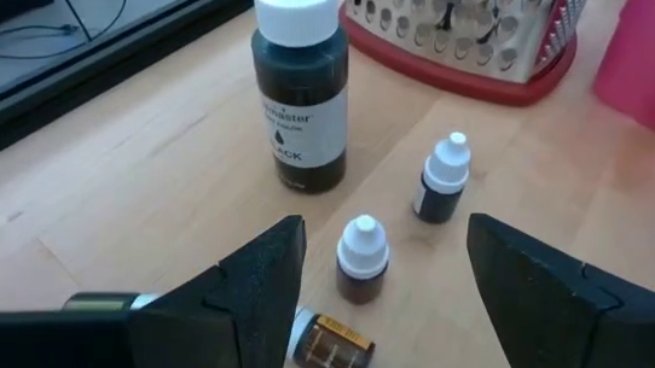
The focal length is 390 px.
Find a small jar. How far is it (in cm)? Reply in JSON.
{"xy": [325, 344], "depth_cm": 12.8}
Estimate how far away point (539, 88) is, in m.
0.221
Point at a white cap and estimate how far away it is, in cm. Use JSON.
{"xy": [363, 258], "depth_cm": 12.7}
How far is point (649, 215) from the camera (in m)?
0.179
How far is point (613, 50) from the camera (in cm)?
21.2
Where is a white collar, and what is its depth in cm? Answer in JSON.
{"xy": [296, 18], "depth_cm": 11.9}
